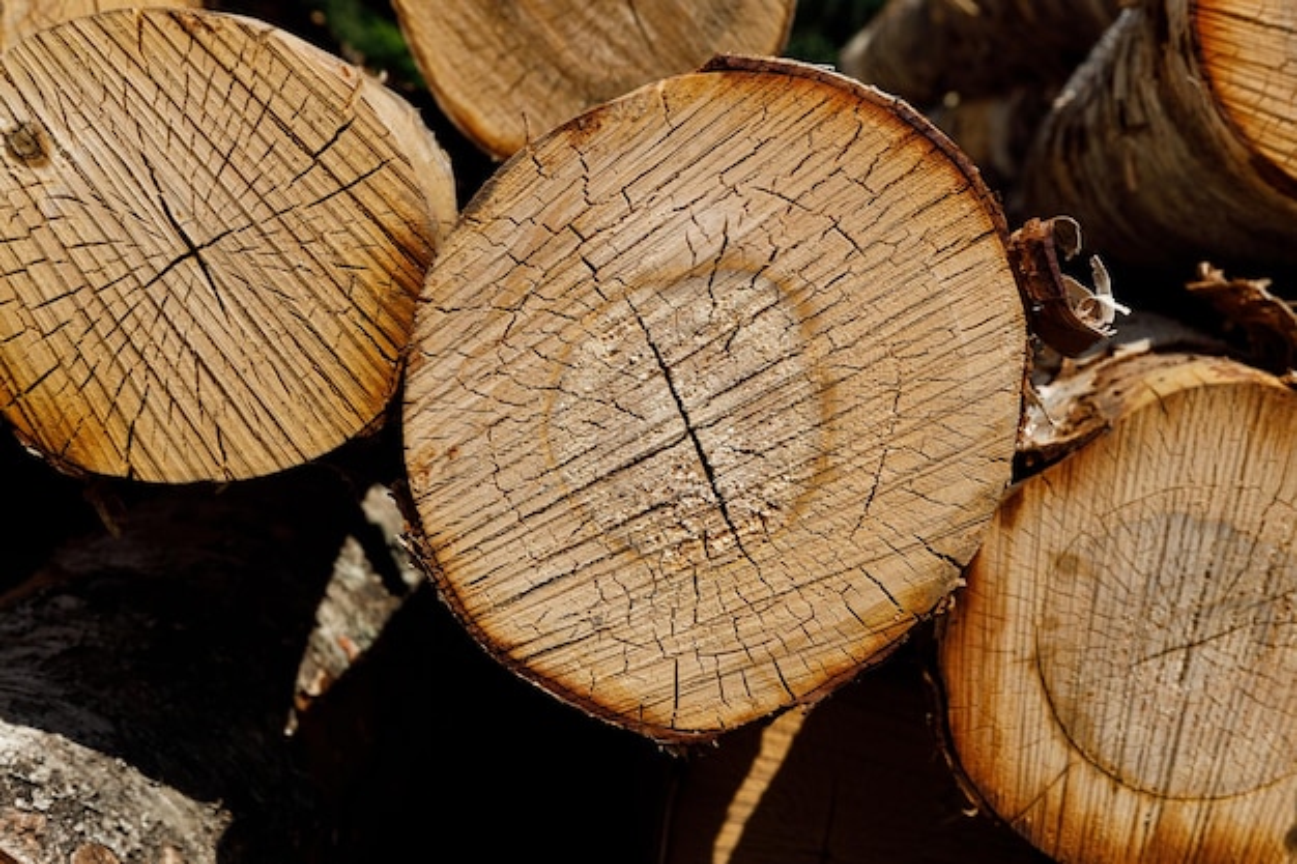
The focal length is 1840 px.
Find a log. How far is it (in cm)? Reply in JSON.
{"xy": [713, 394], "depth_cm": 69.8}
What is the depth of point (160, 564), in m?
0.917
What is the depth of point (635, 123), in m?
0.695
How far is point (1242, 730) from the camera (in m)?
0.780
